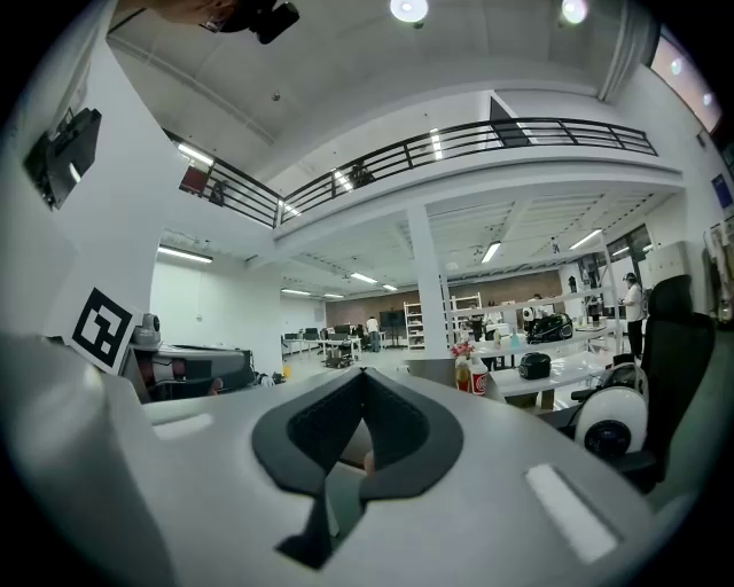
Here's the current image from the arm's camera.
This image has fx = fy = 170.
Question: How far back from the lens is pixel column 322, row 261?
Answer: 398 cm

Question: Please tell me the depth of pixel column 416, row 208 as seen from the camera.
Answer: 174 cm

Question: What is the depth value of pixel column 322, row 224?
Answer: 231 cm

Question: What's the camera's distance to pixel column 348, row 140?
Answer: 394 cm

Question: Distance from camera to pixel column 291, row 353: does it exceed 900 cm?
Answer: No

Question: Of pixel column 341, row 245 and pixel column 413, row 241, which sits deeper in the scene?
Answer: Pixel column 341, row 245

